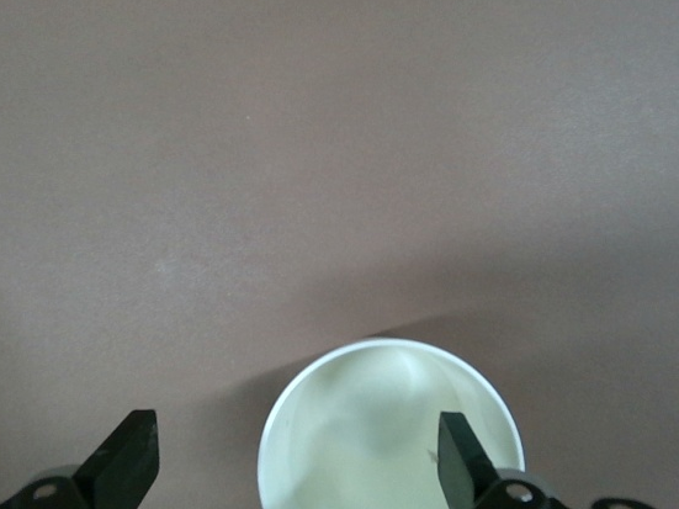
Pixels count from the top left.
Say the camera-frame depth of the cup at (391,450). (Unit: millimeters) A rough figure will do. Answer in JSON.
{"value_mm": 211}

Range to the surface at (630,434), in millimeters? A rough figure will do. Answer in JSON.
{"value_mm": 215}

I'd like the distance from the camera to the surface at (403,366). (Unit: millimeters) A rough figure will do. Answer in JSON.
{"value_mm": 214}

